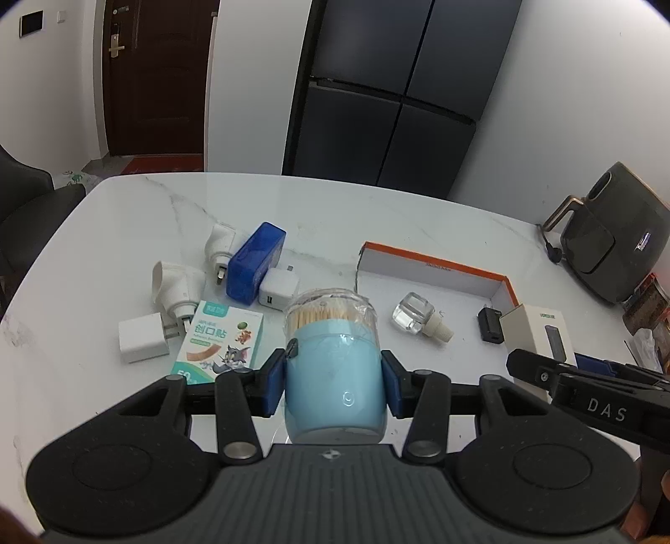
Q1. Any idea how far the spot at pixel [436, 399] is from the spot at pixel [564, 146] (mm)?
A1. Roughly 1214 mm.

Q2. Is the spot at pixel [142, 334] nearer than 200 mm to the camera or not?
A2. Nope

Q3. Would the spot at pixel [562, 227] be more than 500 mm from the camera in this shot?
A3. Yep

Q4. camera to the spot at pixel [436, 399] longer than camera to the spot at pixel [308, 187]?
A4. Nope

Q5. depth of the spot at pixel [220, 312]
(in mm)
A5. Roughly 300 mm.

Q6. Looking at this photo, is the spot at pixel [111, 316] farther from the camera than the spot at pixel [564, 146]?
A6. Nope

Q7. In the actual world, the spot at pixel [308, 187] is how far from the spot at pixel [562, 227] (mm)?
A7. Close to 746 mm.

